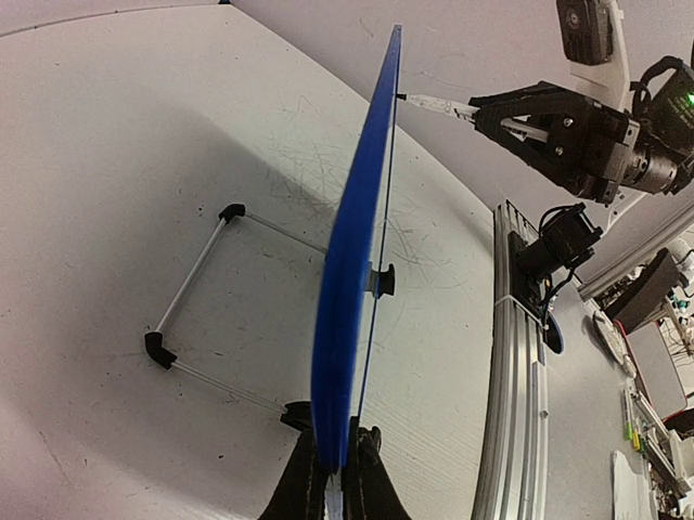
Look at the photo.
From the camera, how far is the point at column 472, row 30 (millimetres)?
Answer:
567 millimetres
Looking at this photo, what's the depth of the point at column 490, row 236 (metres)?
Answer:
0.626 metres
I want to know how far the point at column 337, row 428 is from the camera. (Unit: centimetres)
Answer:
6.0 centimetres
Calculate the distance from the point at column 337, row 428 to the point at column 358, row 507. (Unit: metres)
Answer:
0.023 metres
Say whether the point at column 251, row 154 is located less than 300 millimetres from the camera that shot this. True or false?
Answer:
false
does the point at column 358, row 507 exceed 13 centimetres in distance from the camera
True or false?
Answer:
false
